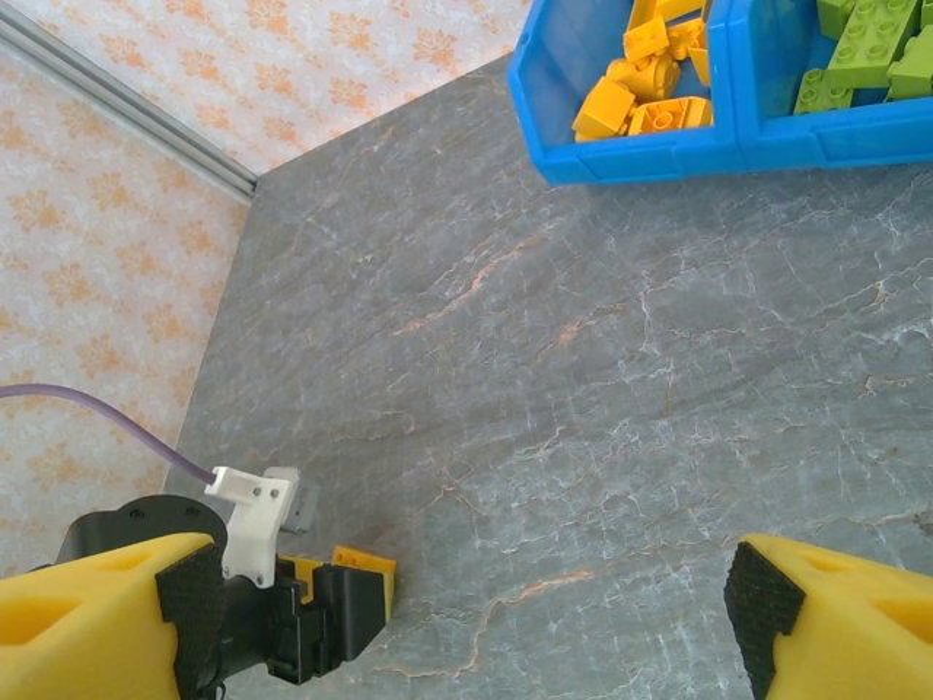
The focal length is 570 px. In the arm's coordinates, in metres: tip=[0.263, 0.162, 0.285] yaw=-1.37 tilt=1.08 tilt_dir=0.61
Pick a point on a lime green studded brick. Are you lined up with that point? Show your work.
Lime green studded brick: at (908, 73)
Spot straight below the gripper: (793, 616)
Offset right in the picture: about 0.128 m
Offset up in the picture: about 0.262 m
Picture right, in the arm's axes = (cos(yaw), sin(yaw)) = (cos(-1.37), sin(-1.37)) = (0.199, -0.980)
Picture up, in the arm's axes = (-sin(yaw), cos(yaw)) = (0.980, 0.199)
Move = offset right * picture right + offset up * picture up = 0.128 * (0.199, -0.980) + 0.262 * (0.980, 0.199) = (0.282, -0.073) m
Goal = tip + move = (0.263, 0.162) + (0.282, -0.073) = (0.545, 0.089) m
Length of the move = sqrt(0.282^2 + (-0.073)^2) = 0.291 m
Lined up (within 0.02 m)? 0.291 >= 0.02, so no
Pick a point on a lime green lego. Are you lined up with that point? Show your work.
Lime green lego: at (879, 28)
Spot straight below the gripper: (793, 616)
Offset right in the picture: about 0.127 m
Offset up in the picture: about 0.308 m
Picture right, in the arm's axes = (cos(yaw), sin(yaw)) = (cos(-1.37), sin(-1.37)) = (0.199, -0.980)
Picture up, in the arm's axes = (-sin(yaw), cos(yaw)) = (0.980, 0.199)
Move = offset right * picture right + offset up * picture up = 0.127 * (0.199, -0.980) + 0.308 * (0.980, 0.199) = (0.327, -0.063) m
Goal = tip + move = (0.263, 0.162) + (0.327, -0.063) = (0.590, 0.099) m
Length of the move = sqrt(0.327^2 + (-0.063)^2) = 0.333 m
Lined up (within 0.02 m)? 0.333 >= 0.02, so no
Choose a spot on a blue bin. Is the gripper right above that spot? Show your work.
Blue bin: at (766, 43)
Spot straight below the gripper: (793, 616)
Offset right in the picture: about 0.071 m, after correcting for the viewing angle (in raw pixels, the point is left of the landing spot)
Offset up in the picture: about 0.295 m
Picture right, in the arm's axes = (cos(yaw), sin(yaw)) = (cos(-1.37), sin(-1.37)) = (0.199, -0.980)
Picture up, in the arm's axes = (-sin(yaw), cos(yaw)) = (0.980, 0.199)
Move = offset right * picture right + offset up * picture up = 0.071 * (0.199, -0.980) + 0.295 * (0.980, 0.199) = (0.303, -0.011) m
Goal = tip + move = (0.263, 0.162) + (0.303, -0.011) = (0.566, 0.151) m
Length of the move = sqrt(0.303^2 + (-0.011)^2) = 0.303 m
Lined up (within 0.02 m)? 0.303 >= 0.02, so no
